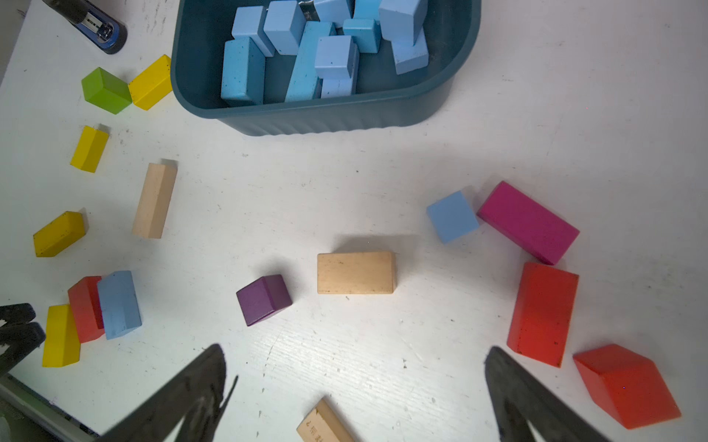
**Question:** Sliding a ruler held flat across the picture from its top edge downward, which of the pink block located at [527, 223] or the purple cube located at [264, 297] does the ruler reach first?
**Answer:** the pink block

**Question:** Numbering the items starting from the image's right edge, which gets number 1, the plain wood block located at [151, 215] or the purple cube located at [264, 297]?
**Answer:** the purple cube

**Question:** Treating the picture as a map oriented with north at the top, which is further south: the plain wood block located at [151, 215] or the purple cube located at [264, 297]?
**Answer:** the purple cube

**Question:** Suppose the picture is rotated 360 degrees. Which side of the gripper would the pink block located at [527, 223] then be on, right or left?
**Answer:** right

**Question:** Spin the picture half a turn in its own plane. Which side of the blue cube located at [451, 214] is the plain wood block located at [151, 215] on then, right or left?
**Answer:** right

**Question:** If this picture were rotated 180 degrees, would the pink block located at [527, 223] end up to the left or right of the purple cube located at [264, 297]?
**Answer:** left

